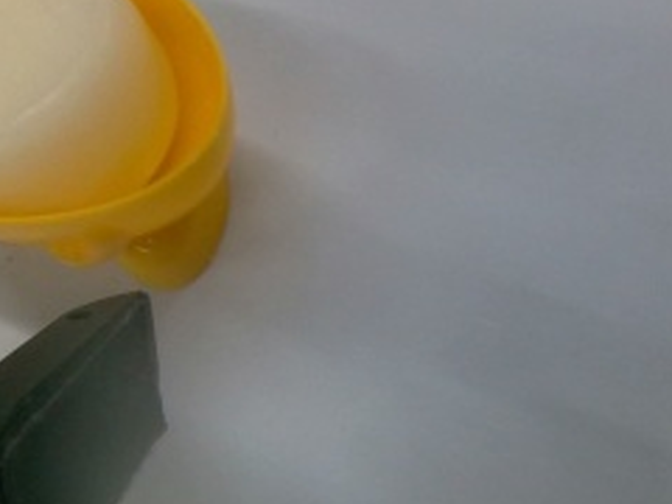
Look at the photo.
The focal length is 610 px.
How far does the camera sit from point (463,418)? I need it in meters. 0.147 meters
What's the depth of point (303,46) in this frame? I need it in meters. 0.203 meters
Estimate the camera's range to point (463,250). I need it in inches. 6.4 inches
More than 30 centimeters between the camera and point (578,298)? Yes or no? no
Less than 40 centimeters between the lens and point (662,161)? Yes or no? yes
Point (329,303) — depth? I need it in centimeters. 16.6 centimeters
